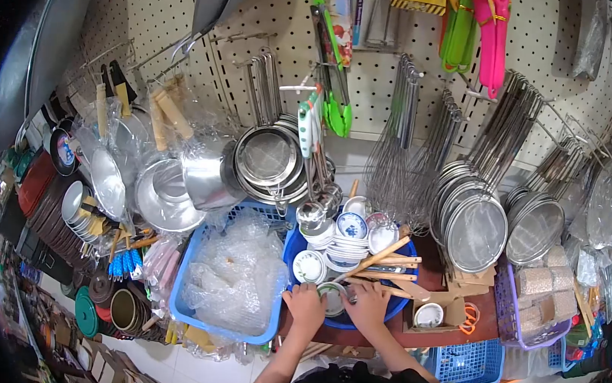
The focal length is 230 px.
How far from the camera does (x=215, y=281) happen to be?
578mm

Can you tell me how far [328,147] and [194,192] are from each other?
1.094ft

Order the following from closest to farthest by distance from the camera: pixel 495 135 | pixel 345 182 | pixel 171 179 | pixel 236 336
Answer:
pixel 495 135
pixel 236 336
pixel 171 179
pixel 345 182

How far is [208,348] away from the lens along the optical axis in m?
0.816

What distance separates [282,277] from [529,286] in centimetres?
69.0

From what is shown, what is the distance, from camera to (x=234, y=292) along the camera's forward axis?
0.564m

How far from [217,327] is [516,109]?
0.768 meters

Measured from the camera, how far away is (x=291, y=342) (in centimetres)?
39.7

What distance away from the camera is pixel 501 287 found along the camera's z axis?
49.0cm

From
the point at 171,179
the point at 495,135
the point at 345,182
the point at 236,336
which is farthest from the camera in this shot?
the point at 345,182

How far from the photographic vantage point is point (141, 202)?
0.413 meters

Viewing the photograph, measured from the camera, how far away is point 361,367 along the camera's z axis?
430 mm

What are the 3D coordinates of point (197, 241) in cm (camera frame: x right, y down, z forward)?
(-34.0, 15.0, 64.8)

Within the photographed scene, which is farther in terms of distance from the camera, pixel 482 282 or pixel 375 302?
pixel 482 282

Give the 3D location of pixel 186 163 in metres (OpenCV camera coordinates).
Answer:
(-0.241, -0.057, 0.415)

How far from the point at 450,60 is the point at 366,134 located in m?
0.273

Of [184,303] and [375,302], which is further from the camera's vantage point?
[184,303]

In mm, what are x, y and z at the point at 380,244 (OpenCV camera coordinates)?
(186, 131, 544)

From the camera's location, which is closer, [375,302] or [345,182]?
[375,302]

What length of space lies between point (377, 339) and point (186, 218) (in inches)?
20.16

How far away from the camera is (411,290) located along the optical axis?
45.5 centimetres

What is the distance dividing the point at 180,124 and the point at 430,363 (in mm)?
1192

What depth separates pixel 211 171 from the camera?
1.362 ft
